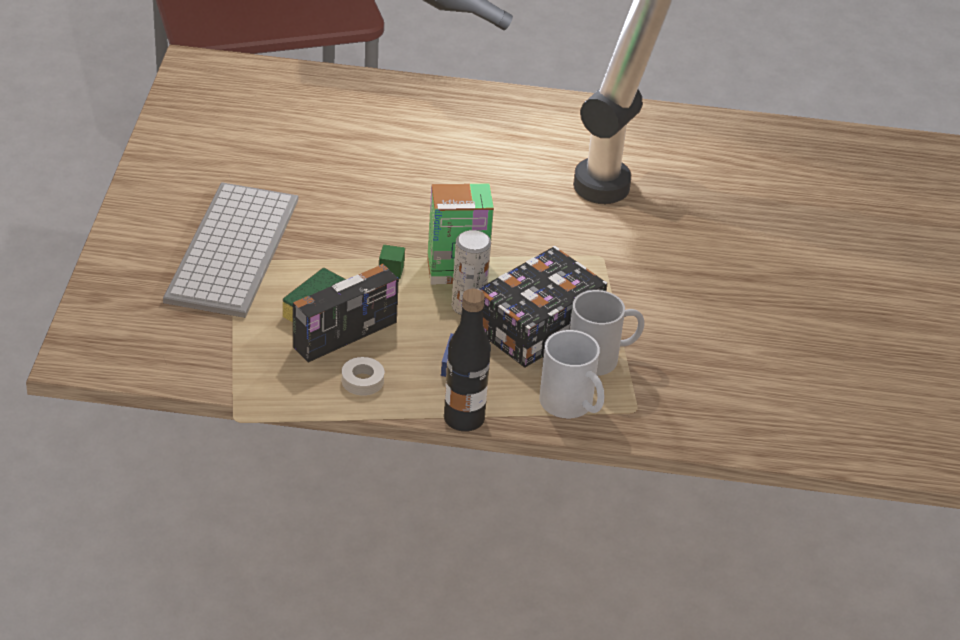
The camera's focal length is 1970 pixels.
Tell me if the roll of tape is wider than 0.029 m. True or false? true
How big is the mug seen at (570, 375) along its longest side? around 0.13 m
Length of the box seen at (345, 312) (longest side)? around 0.17 m
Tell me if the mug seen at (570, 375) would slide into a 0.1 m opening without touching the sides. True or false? true
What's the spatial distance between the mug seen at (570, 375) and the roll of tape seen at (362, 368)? around 0.32 m
